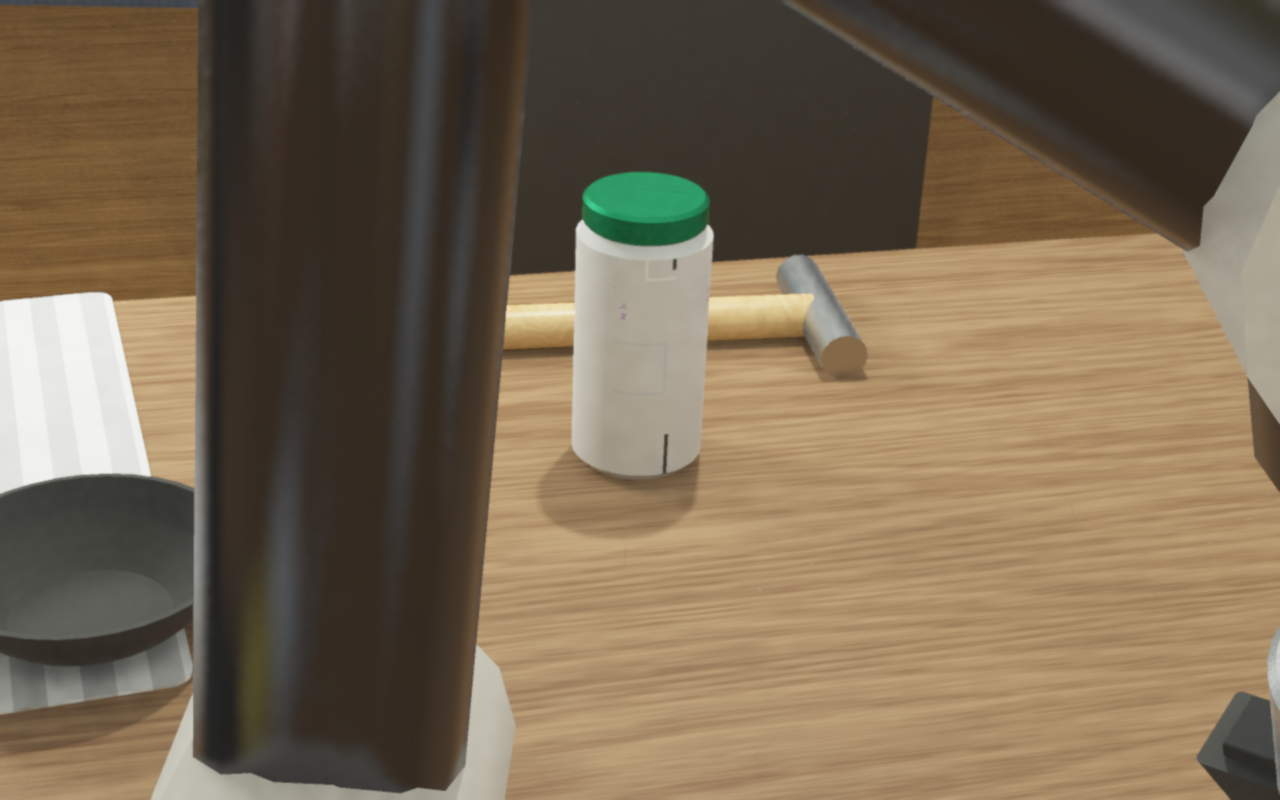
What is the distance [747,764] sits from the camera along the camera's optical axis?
0.791m

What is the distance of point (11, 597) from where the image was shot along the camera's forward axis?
863mm

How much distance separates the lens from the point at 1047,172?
3.148 metres

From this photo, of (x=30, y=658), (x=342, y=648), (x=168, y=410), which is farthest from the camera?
(x=168, y=410)

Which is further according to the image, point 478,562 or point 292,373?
point 478,562

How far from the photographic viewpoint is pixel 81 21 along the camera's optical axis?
11.977 ft

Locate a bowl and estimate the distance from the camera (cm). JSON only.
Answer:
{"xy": [94, 567], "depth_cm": 88.8}

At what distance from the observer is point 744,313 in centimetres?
111.6

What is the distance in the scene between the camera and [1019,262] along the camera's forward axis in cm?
124.6

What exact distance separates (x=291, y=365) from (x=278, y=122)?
58 mm

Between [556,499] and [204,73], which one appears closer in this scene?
[204,73]

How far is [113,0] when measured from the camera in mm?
3731

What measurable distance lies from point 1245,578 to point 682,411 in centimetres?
28.1

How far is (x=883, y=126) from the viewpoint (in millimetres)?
2253

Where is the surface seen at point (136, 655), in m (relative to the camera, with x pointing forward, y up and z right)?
(0.839, -0.109, -0.216)

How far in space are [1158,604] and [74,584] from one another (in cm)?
49.4

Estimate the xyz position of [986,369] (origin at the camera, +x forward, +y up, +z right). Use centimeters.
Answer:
(111.1, 1.7, 19.7)

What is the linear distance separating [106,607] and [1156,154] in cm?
60.3
